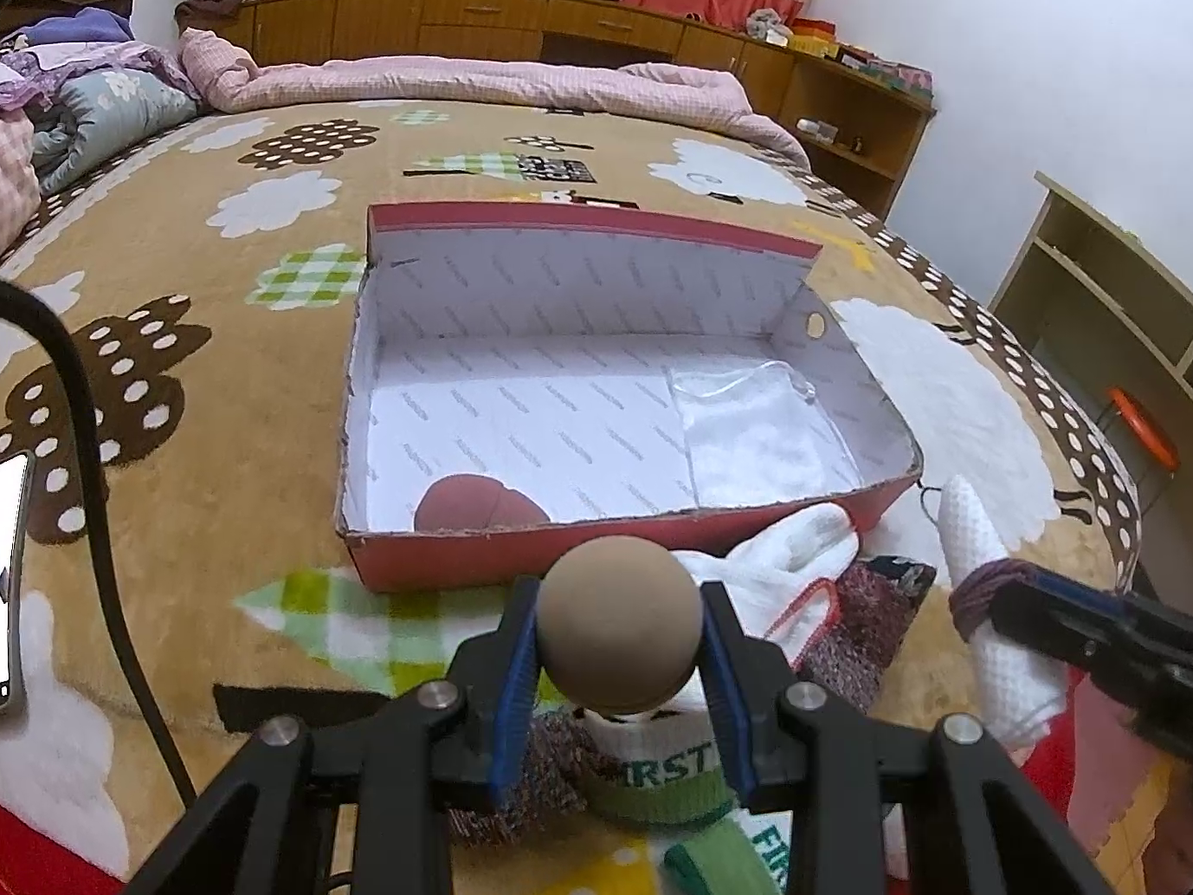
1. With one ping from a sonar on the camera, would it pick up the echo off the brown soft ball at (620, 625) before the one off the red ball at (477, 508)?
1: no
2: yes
2
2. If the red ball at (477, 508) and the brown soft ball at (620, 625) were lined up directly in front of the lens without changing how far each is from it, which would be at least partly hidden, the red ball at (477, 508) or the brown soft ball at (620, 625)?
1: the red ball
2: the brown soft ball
1
